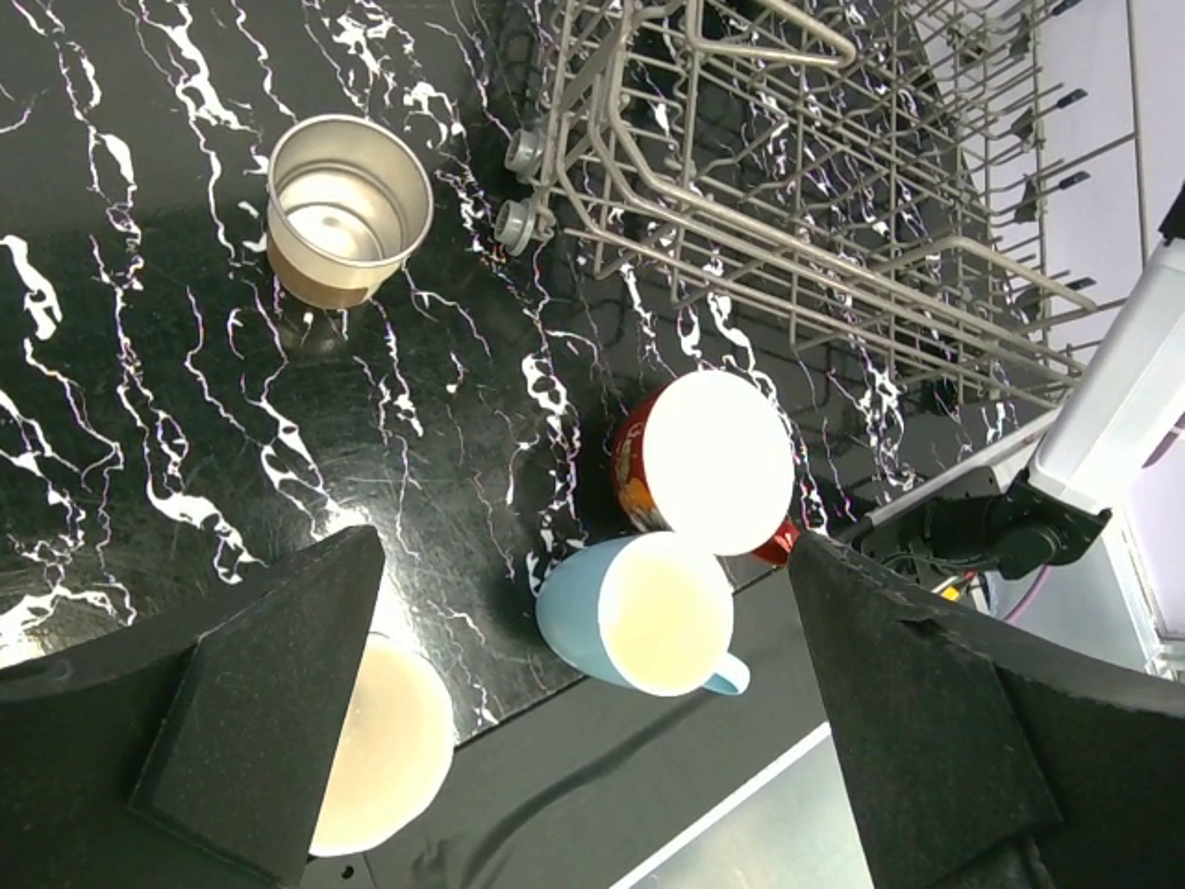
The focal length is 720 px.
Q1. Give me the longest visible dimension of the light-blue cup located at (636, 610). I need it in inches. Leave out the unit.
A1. 4.5

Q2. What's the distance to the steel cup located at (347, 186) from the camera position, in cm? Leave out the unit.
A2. 39.3

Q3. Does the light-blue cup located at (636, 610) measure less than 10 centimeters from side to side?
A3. Yep.

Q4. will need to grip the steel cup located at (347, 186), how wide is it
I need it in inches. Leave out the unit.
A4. 3.1

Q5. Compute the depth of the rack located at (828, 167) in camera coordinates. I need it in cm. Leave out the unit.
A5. 64.3

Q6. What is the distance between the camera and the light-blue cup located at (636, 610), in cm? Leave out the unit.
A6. 38.5

